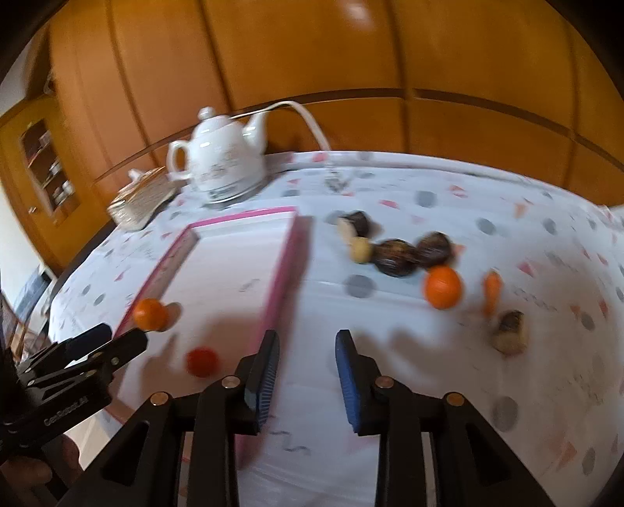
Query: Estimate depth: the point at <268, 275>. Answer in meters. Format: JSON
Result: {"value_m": 0.265}
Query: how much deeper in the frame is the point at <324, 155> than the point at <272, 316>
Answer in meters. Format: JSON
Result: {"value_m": 0.228}
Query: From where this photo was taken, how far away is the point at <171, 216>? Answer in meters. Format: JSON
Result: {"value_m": 0.476}
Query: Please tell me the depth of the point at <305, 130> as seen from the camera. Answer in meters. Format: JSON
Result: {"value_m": 0.440}
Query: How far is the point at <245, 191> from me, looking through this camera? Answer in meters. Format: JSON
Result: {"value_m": 0.432}
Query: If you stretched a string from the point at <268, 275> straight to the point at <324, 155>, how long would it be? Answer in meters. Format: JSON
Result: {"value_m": 0.308}
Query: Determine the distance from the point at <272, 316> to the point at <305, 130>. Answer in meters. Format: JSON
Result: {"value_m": 0.405}
